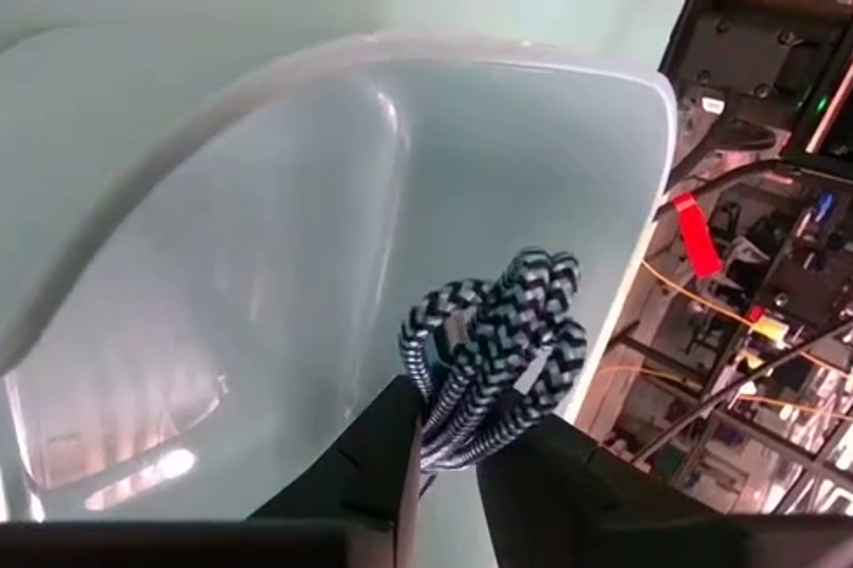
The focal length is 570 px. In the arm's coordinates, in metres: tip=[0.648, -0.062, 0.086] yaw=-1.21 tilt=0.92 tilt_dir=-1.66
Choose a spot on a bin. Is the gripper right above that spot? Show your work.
Bin: pixel (252, 245)
Going straight down, the gripper lands at: (240, 265)
Offset right in the image: about 0.005 m
Offset up in the image: about 0.004 m
Image right, in the arm's axes = (cos(yaw), sin(yaw)) = (cos(-1.21), sin(-1.21)) = (0.353, -0.936)
Image up, in the arm's axes = (-sin(yaw), cos(yaw)) = (0.936, 0.353)
Move = offset right * image right + offset up * image up = 0.005 * (0.353, -0.936) + 0.004 * (0.936, 0.353) = (0.006, -0.003) m
Target = tip + move = (0.648, -0.062) + (0.006, -0.003) = (0.654, -0.065) m
Length of the move = sqrt(0.006^2 + (-0.003)^2) = 0.007 m
Lined up (within 0.02 m)? 0.007 < 0.02, so yes
